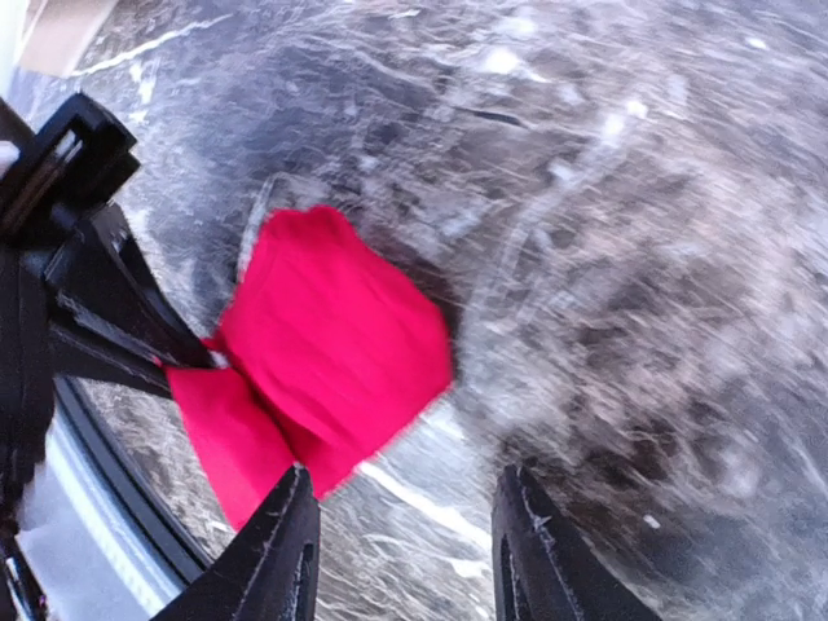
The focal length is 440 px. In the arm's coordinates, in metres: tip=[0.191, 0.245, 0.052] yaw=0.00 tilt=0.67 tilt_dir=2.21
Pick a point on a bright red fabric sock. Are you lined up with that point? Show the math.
Bright red fabric sock: at (334, 346)
Spot straight below the gripper: (478, 404)
Offset right in the picture: about -0.044 m
Offset up in the picture: about 0.014 m
Picture right, in the arm's axes = (cos(yaw), sin(yaw)) = (cos(0.00), sin(0.00)) = (1.000, 0.000)
Picture up, in the arm's axes = (-sin(yaw), cos(yaw)) = (0.000, 1.000)
Move = offset right * picture right + offset up * picture up = -0.044 * (1.000, 0.000) + 0.014 * (0.000, 1.000) = (-0.044, 0.014) m
Goal = tip + move = (0.191, 0.245) + (-0.044, 0.014) = (0.147, 0.259) m
Length of the move = sqrt((-0.044)^2 + 0.014^2) = 0.046 m
Lined up (within 0.02 m)? 0.046 >= 0.02, so no
